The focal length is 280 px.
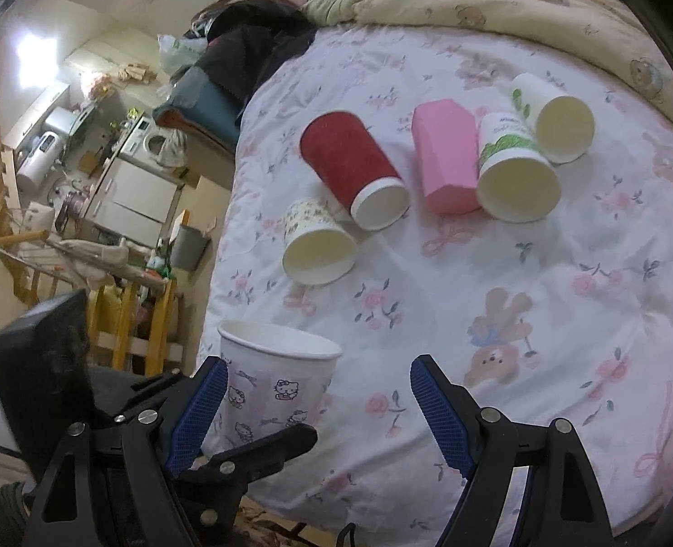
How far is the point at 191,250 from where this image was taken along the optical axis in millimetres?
1520

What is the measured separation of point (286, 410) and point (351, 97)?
45.6cm

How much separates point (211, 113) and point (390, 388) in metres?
0.644

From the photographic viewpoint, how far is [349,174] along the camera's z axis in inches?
10.02

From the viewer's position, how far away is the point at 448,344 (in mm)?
202

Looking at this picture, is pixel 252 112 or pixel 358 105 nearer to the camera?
pixel 358 105

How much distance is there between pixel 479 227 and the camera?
0.218m

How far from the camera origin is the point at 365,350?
0.245 meters

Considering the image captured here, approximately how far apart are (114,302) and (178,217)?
0.976 m

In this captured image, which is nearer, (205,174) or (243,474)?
(243,474)

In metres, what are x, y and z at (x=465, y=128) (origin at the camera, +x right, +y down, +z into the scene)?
(0.115, -0.128, 0.204)

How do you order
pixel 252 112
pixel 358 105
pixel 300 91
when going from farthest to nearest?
pixel 252 112
pixel 300 91
pixel 358 105

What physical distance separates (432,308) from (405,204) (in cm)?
10.4

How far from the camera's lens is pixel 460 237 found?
0.746 ft

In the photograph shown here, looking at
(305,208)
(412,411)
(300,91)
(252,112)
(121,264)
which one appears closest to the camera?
(412,411)

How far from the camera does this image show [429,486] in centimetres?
15.2

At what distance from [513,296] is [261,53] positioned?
1017 millimetres

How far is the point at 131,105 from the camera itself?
1957 mm

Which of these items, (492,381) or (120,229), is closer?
(492,381)

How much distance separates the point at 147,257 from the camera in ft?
6.889

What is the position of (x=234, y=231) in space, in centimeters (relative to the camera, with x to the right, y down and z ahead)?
(-15.7, -6.6, 41.0)

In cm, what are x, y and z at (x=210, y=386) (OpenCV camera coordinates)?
(-4.8, 4.4, 9.3)
